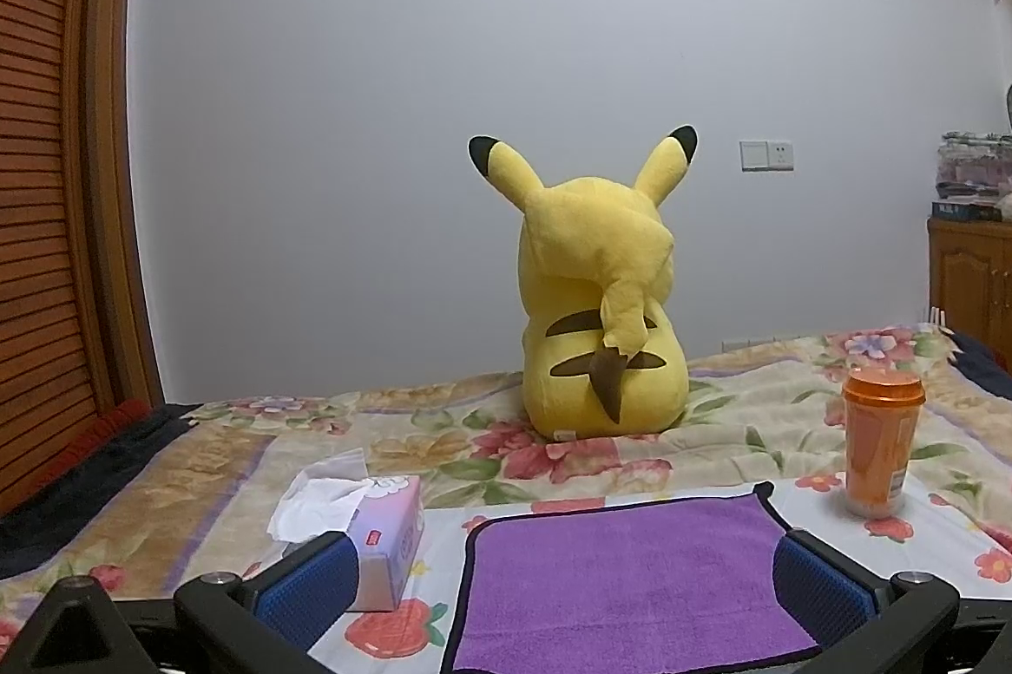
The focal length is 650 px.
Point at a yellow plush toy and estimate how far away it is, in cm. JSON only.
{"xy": [605, 361], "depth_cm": 83.0}
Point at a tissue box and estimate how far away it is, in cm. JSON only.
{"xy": [388, 525], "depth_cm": 50.9}
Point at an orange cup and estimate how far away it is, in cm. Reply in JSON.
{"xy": [884, 400], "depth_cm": 53.6}
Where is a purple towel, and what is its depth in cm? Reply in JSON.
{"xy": [609, 596], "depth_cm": 48.9}
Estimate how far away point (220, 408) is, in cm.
102.0
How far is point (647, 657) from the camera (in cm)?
41.4
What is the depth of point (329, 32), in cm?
160.4
